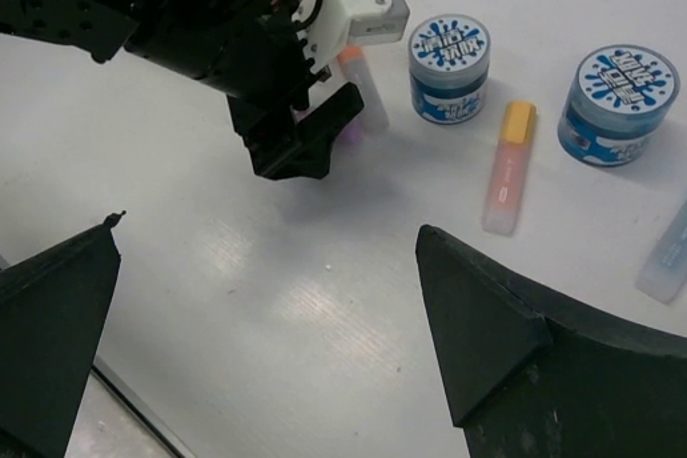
Operator: What's the forward offset of the orange marker near column 521, row 115 from the fingertips along the tool axis?
Robot: About 229 millimeters.
Operator: Tell me the sideways offset of the orange marker near column 521, row 115 relative to the end effector.
Robot: 197 millimeters to the right.
Operator: does the gripper need to shift right to line up with the blue marker near column 675, row 257
Robot: Yes.
Operator: How much more forward travel do the fingers need to be level with the blue marker near column 675, row 257?
Robot: About 102 millimeters.
